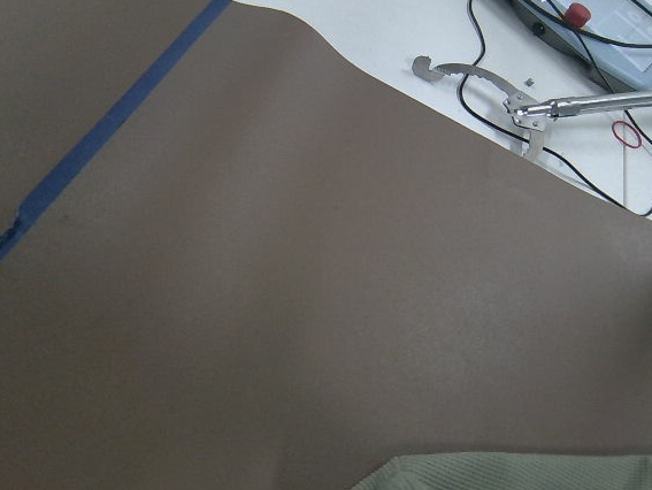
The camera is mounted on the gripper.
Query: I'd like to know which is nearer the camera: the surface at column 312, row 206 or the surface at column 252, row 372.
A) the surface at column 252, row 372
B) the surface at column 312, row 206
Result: A) the surface at column 252, row 372
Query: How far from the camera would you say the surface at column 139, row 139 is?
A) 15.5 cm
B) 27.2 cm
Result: B) 27.2 cm
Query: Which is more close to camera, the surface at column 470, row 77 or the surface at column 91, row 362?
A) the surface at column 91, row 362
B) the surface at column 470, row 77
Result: A) the surface at column 91, row 362
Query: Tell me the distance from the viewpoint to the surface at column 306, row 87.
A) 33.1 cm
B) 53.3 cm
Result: A) 33.1 cm
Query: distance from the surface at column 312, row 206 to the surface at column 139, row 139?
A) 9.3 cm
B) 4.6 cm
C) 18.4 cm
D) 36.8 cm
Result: A) 9.3 cm
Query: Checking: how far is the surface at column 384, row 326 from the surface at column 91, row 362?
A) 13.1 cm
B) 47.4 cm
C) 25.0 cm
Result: A) 13.1 cm
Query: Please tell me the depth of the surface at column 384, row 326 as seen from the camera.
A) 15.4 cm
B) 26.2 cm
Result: B) 26.2 cm
